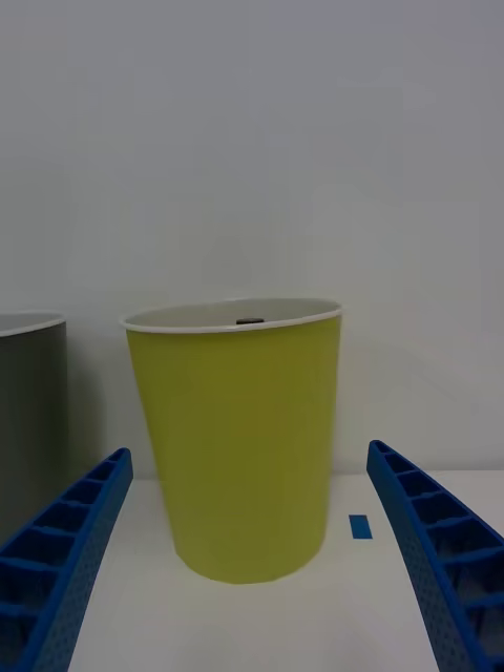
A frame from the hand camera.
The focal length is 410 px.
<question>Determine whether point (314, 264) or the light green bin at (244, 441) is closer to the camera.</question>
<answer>The light green bin at (244, 441) is nearer the lens.</answer>
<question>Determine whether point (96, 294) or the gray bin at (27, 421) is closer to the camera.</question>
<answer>The gray bin at (27, 421) is nearer the lens.</answer>
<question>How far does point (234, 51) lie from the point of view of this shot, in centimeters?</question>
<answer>The camera is 42.7 centimeters from point (234, 51).</answer>
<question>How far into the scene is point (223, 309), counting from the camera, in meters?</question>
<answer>About 0.449 meters.</answer>
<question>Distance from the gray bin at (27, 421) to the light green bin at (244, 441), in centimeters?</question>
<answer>I'd say 20.5 centimeters.</answer>
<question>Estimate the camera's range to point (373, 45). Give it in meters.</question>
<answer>Point (373, 45) sits about 0.420 meters away.</answer>
